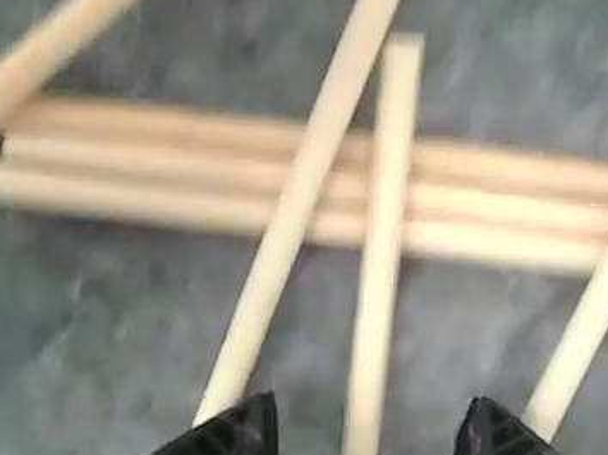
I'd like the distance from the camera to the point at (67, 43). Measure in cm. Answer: 12.3
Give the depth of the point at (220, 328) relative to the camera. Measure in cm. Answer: 13.6
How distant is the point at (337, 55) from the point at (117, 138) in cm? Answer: 3.8
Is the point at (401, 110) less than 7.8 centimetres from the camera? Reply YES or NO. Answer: NO
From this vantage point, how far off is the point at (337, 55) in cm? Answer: 12.4
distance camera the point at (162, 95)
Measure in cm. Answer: 12.6
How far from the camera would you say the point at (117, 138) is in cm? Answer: 12.6
